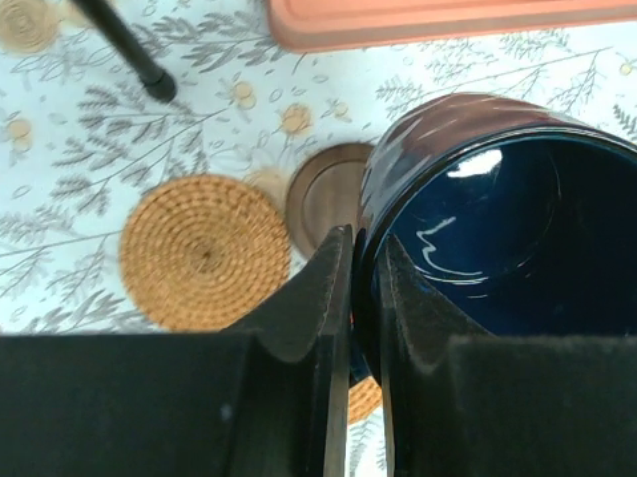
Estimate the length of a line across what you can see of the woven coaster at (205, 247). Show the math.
Real size: about 10.7 cm
Edges: (134, 301), (268, 201)
Size in the image = sqrt((268 - 134)^2 + (301 - 201)^2) = 167 px
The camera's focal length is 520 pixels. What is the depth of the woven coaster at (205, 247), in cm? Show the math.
Depth = focal length * real size / size in the image = 520 * 10.7 / 167 = 33.3 cm
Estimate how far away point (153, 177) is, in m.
0.332
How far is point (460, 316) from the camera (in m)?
0.086
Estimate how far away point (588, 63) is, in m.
0.363
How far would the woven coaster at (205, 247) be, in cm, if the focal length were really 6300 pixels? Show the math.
Depth = focal length * real size / size in the image = 6300 * 10.7 / 167 = 403.7 cm
